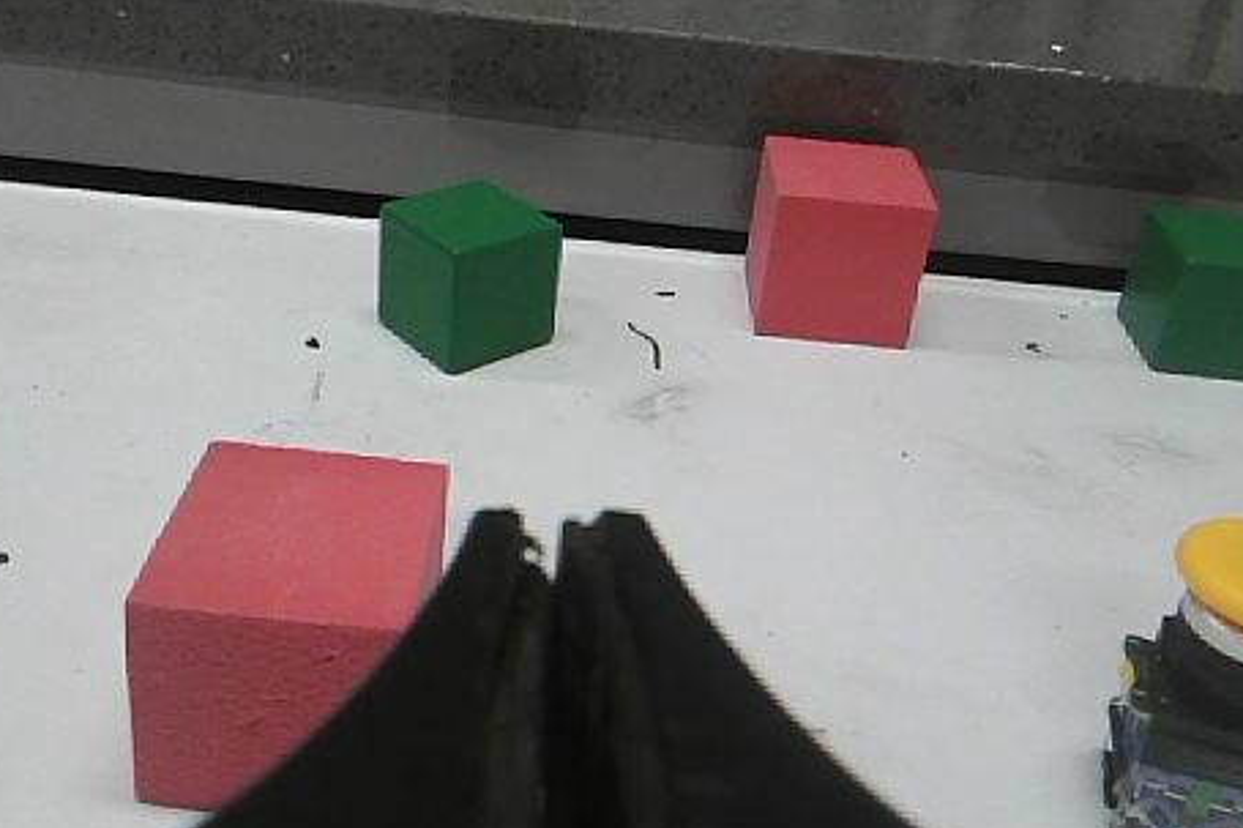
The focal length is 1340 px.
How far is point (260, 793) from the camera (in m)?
0.073
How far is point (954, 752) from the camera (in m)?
0.339
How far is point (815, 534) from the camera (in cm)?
41.4
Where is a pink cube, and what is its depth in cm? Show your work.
Position in the image: (840, 239)
Edges: (830, 341), (852, 143)
Apparent size = √((852 − 830)² + (341 − 143)²) = 199 px
Physical size ≈ 8.0 cm
Depth = focal length × physical size / apparent size = 1340 × 8.0 / 199 = 53.9 cm
